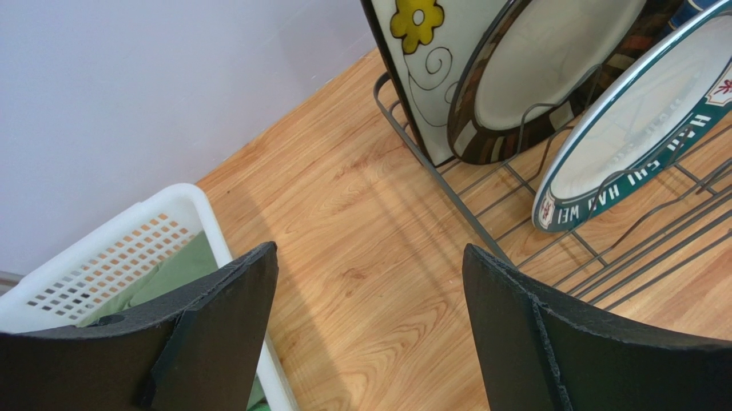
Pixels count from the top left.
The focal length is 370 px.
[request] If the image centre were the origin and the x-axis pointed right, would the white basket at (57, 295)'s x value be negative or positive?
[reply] negative
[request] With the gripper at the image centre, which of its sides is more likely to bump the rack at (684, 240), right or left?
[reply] right
